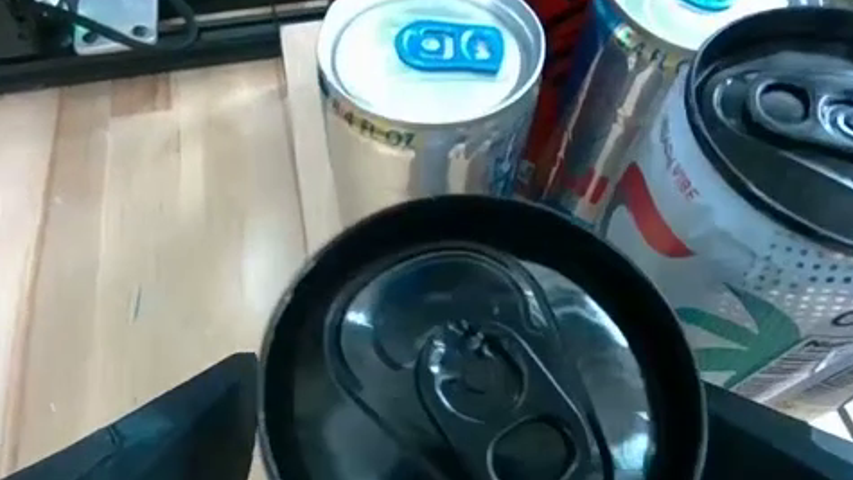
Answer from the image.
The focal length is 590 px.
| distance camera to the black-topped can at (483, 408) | 0.080 m |
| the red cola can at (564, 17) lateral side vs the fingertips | right |
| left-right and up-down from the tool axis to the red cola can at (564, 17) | right: 0.042 m and up: 0.069 m |
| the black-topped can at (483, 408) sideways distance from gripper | right: 0.002 m |
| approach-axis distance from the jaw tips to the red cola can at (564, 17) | 0.101 m |
